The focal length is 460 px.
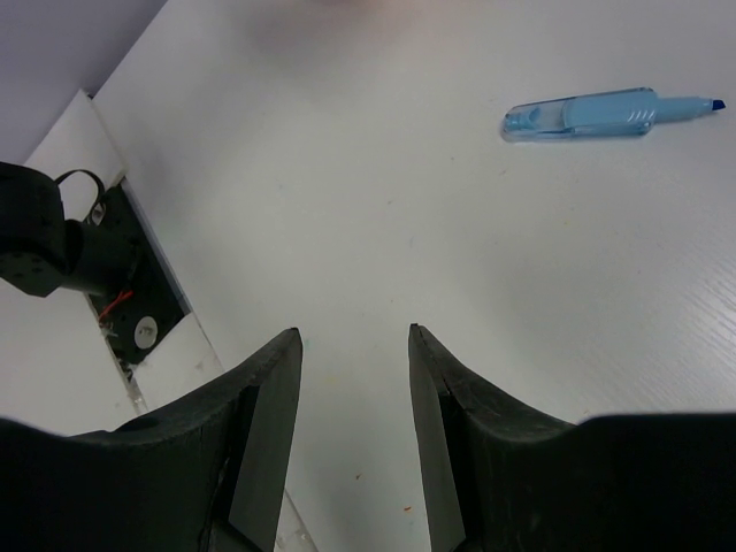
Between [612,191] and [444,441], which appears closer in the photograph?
[444,441]

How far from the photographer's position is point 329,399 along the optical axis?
1.042 ft

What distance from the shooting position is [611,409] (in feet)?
0.778

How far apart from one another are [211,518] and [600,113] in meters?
0.281

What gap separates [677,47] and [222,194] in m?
0.353

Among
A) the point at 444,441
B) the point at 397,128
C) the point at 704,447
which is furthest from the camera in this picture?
the point at 397,128

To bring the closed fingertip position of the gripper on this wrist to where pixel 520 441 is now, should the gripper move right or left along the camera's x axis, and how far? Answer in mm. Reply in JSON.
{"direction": "right", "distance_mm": 19}

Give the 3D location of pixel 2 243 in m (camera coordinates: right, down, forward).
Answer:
(-0.264, -0.026, 0.323)

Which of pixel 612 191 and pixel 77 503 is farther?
pixel 612 191

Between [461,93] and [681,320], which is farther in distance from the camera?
[461,93]

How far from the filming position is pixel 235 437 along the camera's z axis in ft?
0.247

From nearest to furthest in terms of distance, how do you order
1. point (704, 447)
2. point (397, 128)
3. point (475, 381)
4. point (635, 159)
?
point (704, 447)
point (475, 381)
point (635, 159)
point (397, 128)

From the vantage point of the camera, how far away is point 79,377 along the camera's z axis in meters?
0.459

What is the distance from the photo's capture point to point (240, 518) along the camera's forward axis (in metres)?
0.078

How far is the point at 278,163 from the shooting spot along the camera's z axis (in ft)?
1.279

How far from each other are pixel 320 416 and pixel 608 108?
266 mm

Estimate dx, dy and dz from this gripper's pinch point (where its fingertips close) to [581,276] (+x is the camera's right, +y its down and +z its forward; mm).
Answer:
(126, -21, 109)

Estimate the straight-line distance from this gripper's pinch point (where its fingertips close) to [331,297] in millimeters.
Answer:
187

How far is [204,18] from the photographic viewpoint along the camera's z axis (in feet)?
1.610

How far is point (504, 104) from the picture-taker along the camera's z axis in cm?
30.4

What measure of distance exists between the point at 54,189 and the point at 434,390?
1.304ft

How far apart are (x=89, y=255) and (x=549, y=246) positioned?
367 mm

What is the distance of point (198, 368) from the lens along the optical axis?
15.04 inches

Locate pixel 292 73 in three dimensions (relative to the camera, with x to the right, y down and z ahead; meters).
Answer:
(-0.070, -0.186, 0.407)

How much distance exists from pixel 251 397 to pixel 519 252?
22.4cm

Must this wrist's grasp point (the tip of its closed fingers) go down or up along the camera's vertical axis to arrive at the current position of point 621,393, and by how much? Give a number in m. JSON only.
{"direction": "down", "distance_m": 0.041}

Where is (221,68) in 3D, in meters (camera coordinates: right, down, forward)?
(-0.151, -0.214, 0.457)
